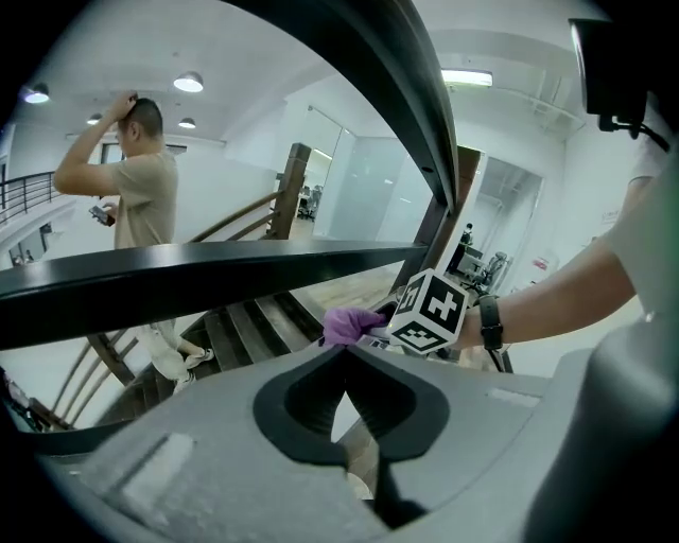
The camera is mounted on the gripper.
**Question:** What depth does the camera see the point at [292, 191] at? Use m.
**Answer:** 1.41 meters

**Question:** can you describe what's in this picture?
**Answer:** a fisheye view over a gripper shows a man on a staircase with a hand on his head, a dark railing, and another person's arm next to a cube with black and white markers in a bright office.

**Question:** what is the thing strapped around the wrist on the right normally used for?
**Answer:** it looks like a watch, which is normally used for telling the time.

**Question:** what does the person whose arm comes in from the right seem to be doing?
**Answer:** they seem to be wiping or handling something near the railing with a purple cloth or glove, though it's hard to be certain.

**Question:** how far away is the point at [410, 192] from the camera in this shot
Use m.
**Answer:** 2.35 meters

**Question:** Is the distance from the camera to the point at [466, 178] smaller than the distance from the camera to the dark stairs at [239, 329]?
**Answer:** yes

